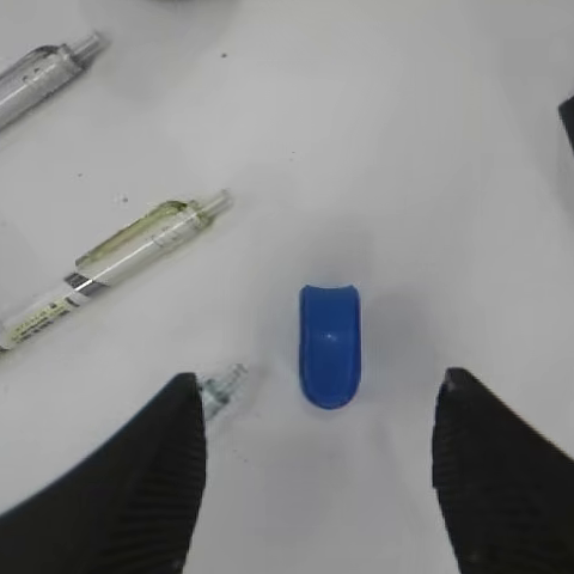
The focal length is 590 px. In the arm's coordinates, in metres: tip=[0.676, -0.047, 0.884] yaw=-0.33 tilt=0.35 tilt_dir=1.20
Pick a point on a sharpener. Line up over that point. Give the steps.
Sharpener: at (331, 341)
Where the gripper would land: (309, 330)
Gap right in the image ≈ 0.007 m
Gap up in the image ≈ -0.003 m
Image right, in the arm's axes = (cos(yaw), sin(yaw)) = (cos(-0.33), sin(-0.33)) = (0.946, -0.324)
Image up, in the arm's axes = (-sin(yaw), cos(yaw)) = (0.324, 0.946)
Move = gap right · image right + gap up · image up = 0.007 · (0.946, -0.324) + (-0.003) · (0.324, 0.946) = (0.006, -0.005) m
Goal = tip + move = (0.676, -0.047) + (0.006, -0.005) = (0.682, -0.052) m
Distance to move = √(0.006² + (-0.005)²) = 0.008 m
Lined up to begin with (within 0.02 m)? 0.008 < 0.02, so yes
